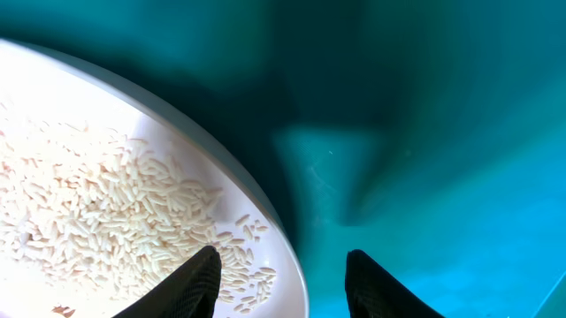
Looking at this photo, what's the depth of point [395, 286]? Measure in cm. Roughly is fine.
7 centimeters
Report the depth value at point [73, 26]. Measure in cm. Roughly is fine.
7 centimeters
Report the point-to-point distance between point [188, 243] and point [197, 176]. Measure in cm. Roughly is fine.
3 centimeters
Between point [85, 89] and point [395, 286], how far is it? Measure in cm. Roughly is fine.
10 centimeters
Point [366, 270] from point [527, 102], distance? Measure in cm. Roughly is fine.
6 centimeters
